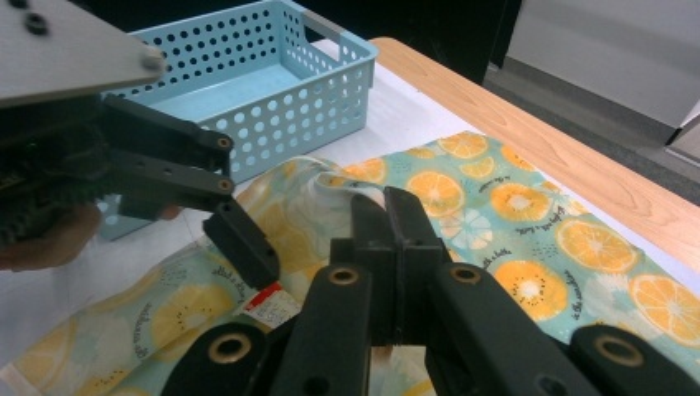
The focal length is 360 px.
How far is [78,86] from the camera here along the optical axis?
9.6 centimetres

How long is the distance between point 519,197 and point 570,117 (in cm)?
142.4

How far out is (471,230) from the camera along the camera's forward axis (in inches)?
11.18

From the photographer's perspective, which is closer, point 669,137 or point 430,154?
point 430,154

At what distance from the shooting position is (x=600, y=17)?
1.314m

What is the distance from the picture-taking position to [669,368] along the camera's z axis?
5.3 cm

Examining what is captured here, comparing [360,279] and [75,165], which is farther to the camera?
[75,165]

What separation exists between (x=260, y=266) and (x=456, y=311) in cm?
10.9

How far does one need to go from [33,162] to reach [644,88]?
1.713 meters

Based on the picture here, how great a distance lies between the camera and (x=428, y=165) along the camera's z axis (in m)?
0.331

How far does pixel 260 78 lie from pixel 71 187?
37.2 centimetres

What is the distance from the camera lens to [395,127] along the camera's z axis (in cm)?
38.9

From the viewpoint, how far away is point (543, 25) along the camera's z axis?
1.496m

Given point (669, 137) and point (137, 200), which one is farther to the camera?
point (669, 137)

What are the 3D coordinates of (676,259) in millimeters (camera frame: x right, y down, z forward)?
(244, 47, 266)

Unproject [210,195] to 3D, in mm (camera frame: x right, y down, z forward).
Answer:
(-61, -1, 157)

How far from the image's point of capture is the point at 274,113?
30.2cm

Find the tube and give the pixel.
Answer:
(269,302)
